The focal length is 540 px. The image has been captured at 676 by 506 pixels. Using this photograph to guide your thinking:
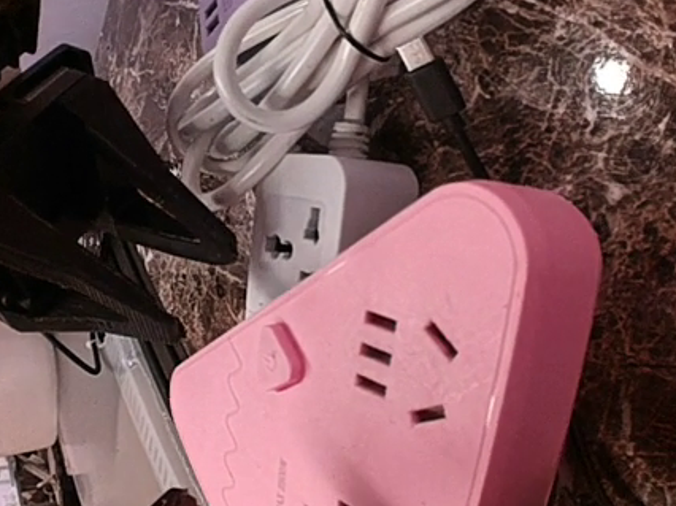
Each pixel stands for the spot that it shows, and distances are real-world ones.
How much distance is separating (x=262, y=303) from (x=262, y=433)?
0.06 meters

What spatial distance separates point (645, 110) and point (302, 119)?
0.315ft

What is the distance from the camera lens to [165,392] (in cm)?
35.5

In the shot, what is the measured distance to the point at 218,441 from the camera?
144 millimetres

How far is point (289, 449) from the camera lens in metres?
0.12

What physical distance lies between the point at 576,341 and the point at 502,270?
22 mm

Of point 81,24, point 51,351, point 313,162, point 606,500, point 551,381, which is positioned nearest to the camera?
point 551,381

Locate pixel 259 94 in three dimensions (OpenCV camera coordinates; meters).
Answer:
(-0.025, -0.049, 0.163)

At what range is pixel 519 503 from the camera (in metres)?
0.09

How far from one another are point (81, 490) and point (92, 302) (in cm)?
66.4

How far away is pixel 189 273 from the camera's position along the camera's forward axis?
1.042ft

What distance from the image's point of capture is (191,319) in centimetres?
31.6

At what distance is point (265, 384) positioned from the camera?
123 mm

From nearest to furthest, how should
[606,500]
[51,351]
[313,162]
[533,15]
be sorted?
[606,500] < [533,15] < [313,162] < [51,351]

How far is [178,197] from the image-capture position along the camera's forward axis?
16.7 cm

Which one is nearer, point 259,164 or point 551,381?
point 551,381

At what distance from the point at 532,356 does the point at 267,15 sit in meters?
0.12

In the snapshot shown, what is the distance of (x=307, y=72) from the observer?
0.15m

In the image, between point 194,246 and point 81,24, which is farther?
point 81,24

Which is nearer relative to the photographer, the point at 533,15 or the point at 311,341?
the point at 311,341

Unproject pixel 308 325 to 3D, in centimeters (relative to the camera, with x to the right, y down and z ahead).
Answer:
(-0.6, 1.5, 11.4)

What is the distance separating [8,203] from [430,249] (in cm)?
12.6

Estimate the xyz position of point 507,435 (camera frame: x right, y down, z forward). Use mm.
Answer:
(27, 30, 82)
